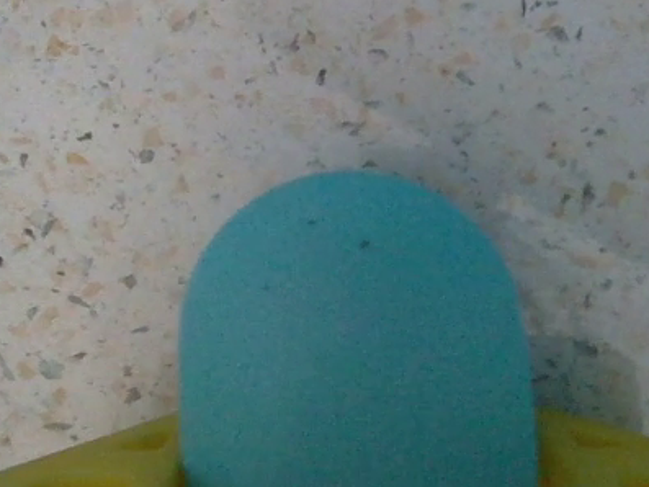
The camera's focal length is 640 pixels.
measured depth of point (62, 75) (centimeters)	10.0
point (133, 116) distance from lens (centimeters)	9.9
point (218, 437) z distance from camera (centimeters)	7.2
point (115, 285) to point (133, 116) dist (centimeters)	2.6
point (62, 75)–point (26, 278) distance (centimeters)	3.2
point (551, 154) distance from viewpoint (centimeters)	9.2
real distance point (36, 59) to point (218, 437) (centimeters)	6.7
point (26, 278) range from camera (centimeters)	10.3
